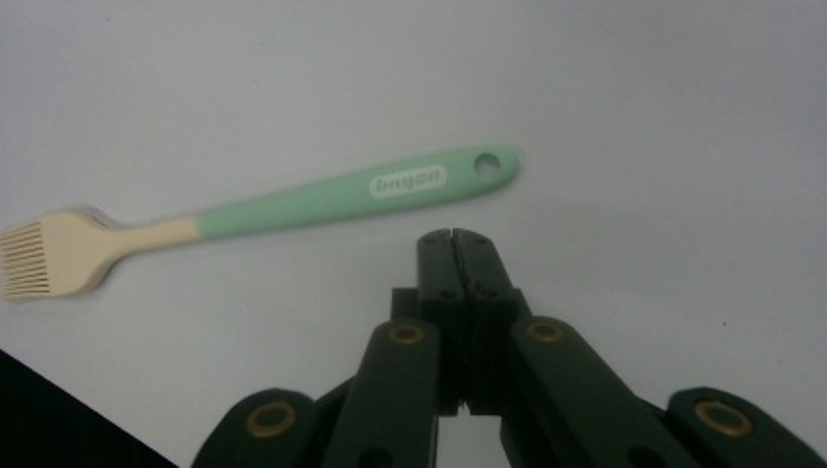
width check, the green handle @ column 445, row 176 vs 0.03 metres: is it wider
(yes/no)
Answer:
no
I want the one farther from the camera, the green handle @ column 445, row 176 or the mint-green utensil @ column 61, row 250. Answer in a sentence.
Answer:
Between the mint-green utensil @ column 61, row 250 and the green handle @ column 445, row 176, the one that lies farther from the camera is the mint-green utensil.
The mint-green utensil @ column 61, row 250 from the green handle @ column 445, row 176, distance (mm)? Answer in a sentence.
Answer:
Between the mint-green utensil @ column 61, row 250 and the green handle @ column 445, row 176, the distance is 158 millimetres.
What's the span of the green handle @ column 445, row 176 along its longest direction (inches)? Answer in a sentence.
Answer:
Physically, the green handle @ column 445, row 176 is about 5 inches in length.
